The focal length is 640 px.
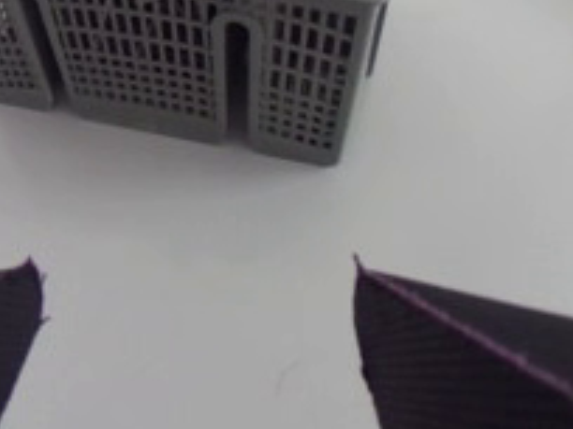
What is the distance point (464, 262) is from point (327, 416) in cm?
10.2

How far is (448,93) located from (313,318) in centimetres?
16.0

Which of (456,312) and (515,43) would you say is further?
(515,43)

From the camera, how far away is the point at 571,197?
33.0cm

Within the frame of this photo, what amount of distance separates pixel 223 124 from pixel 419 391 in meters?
0.25

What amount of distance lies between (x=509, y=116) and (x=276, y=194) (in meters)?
0.15

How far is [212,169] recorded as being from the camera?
1.072 feet

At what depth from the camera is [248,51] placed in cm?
27.6

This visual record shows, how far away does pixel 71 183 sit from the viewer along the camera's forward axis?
1.043ft

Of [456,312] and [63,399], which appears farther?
[63,399]

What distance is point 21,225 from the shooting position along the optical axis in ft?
1.00

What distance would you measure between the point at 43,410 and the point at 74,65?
0.17 meters

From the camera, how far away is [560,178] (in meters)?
0.34

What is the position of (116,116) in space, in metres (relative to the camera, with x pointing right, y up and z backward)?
(-0.091, 0.052, -0.329)

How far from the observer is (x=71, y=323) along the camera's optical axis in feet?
0.92

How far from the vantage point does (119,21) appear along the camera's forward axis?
0.878ft

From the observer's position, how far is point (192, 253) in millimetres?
303

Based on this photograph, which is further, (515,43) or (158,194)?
(515,43)

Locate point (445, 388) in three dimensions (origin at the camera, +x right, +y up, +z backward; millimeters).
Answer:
(19, -21, -72)

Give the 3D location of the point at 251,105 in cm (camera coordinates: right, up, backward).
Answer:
(-1.7, 5.2, -30.0)

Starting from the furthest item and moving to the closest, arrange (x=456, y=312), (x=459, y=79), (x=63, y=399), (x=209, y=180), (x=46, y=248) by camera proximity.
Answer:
(x=459, y=79)
(x=209, y=180)
(x=46, y=248)
(x=63, y=399)
(x=456, y=312)

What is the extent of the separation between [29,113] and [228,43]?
0.14 meters

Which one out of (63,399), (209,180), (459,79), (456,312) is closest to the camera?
(456,312)
